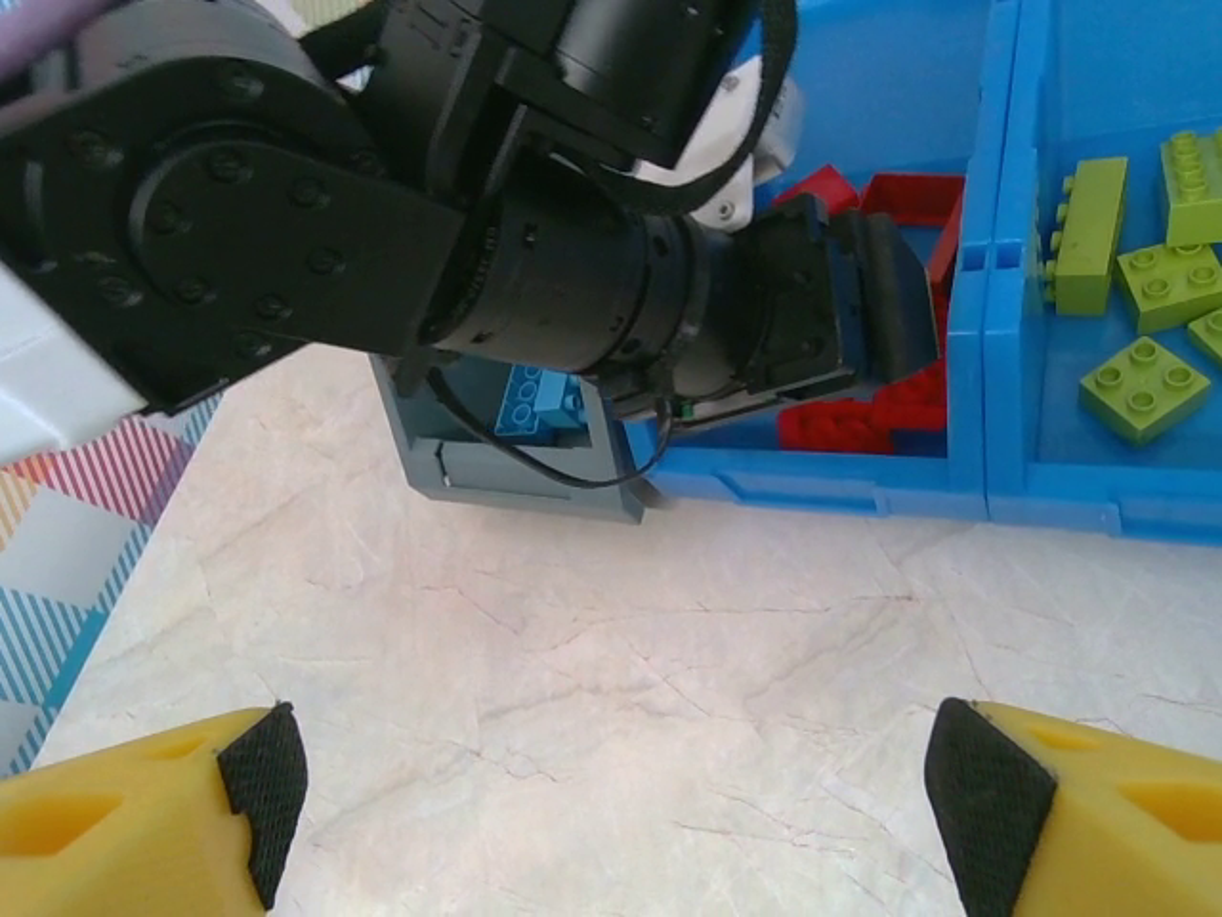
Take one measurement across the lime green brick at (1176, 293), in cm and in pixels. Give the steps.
Actual size ≈ 3.4 cm
Edges: (1165, 247), (1184, 323)
Apparent size = sqrt((1184 - 1165)^2 + (323 - 247)^2) = 78 px
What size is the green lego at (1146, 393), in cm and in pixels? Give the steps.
Actual size ≈ 3.5 cm
Edges: (1108, 361), (1179, 421)
Apparent size = sqrt((1179 - 1108)^2 + (421 - 361)^2) = 93 px
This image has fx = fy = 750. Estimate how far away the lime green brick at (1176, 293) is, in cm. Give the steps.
Distance from the camera = focal length * actual size / apparent size = 750 * 3.4 / 78 = 32.7 cm
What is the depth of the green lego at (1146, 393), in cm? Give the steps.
Distance from the camera = focal length * actual size / apparent size = 750 * 3.5 / 93 = 28.2 cm
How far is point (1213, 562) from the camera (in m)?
0.282
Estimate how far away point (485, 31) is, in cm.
14.5
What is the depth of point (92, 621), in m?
0.679
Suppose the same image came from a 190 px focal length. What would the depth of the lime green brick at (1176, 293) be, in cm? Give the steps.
Distance from the camera = focal length * actual size / apparent size = 190 * 3.4 / 78 = 8.3 cm
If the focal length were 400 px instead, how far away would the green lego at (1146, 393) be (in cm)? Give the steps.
Distance from the camera = focal length * actual size / apparent size = 400 * 3.5 / 93 = 15.1 cm
